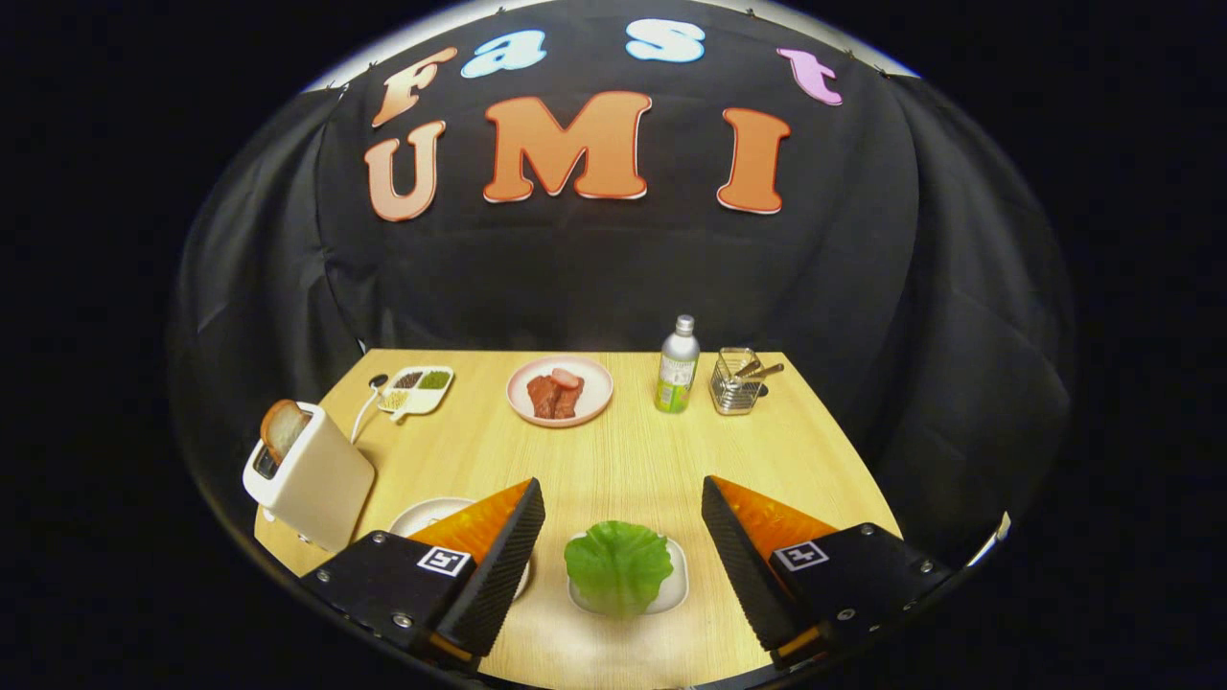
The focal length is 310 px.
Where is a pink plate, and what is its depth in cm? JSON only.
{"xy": [597, 389], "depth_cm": 63.7}
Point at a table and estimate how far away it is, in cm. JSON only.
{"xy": [633, 460], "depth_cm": 48.0}
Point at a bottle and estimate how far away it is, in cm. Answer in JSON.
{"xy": [678, 366], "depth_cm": 51.9}
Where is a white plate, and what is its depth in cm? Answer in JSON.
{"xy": [427, 516], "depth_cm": 32.0}
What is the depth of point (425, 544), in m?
0.066
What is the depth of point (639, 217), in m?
0.655
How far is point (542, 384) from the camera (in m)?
0.607
